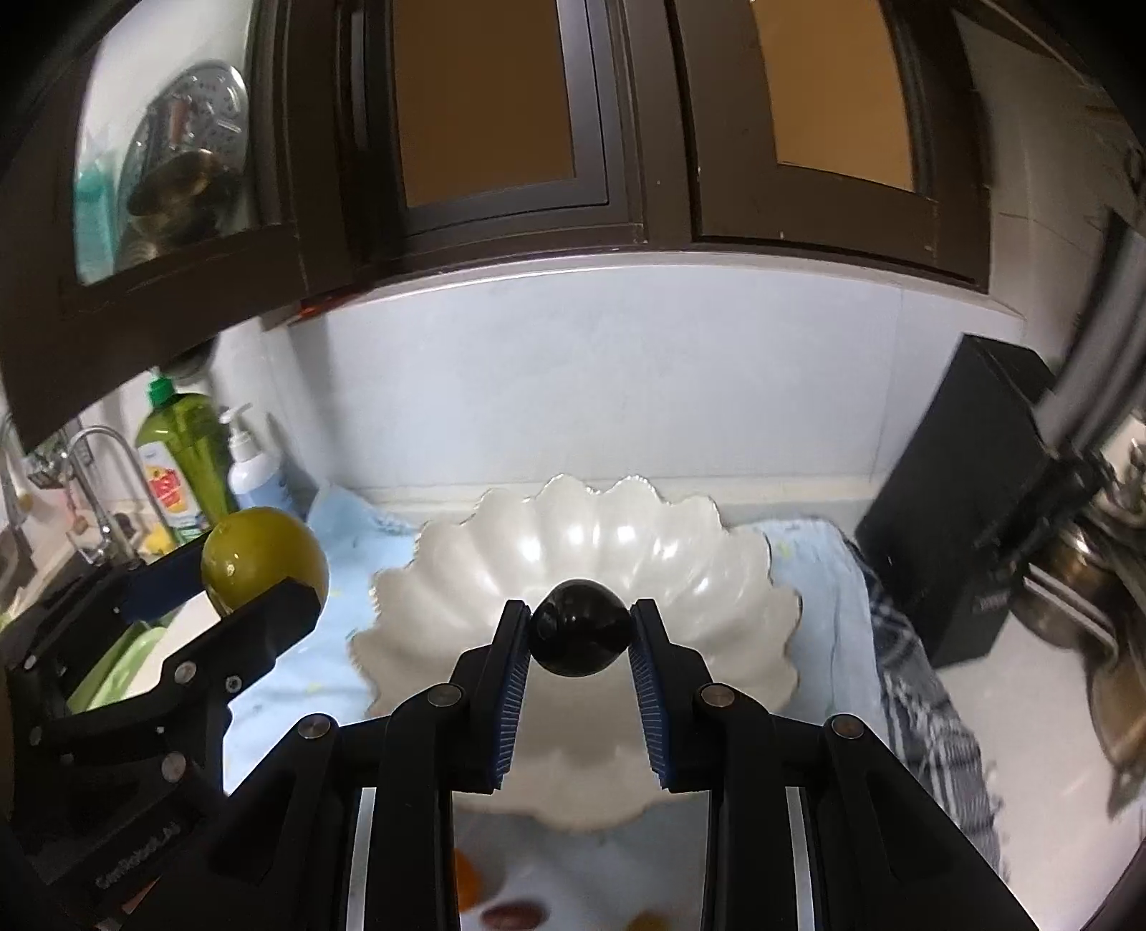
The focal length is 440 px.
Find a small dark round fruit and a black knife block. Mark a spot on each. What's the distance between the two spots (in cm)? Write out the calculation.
Small dark round fruit: pixel (582, 625), depth ≈ 11.0 cm
Black knife block: pixel (945, 515), depth ≈ 22.5 cm
Offset across the image ≈ 24.9 cm
Depth offset = 22.5 - 11.0 = 11.5 cm
Distance = √(offset across the image² + depth offset²) = √(24.9² + 11.5²) = 27.4 cm
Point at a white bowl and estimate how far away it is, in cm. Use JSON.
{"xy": [579, 774], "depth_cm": 21.4}
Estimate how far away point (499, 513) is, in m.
0.369
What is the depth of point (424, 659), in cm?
28.2
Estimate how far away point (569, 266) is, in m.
0.308
